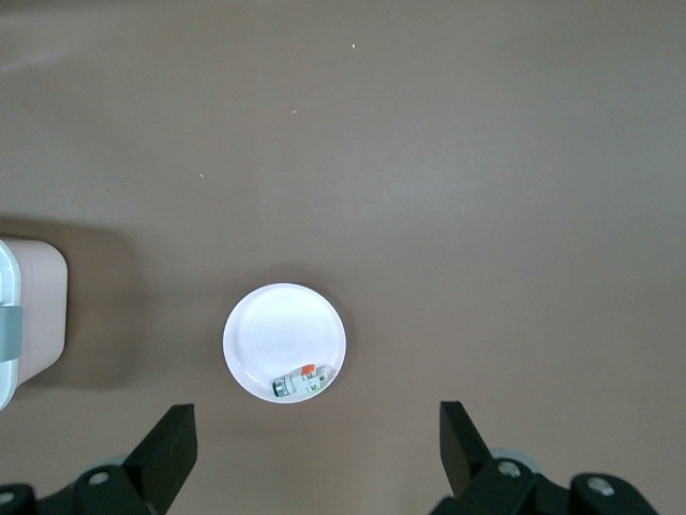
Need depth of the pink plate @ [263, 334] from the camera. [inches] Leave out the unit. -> 25.0
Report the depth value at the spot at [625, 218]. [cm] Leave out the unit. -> 62.3
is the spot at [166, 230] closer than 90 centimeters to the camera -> Yes
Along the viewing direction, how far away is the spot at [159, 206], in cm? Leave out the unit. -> 62.2
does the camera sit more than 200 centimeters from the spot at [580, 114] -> No
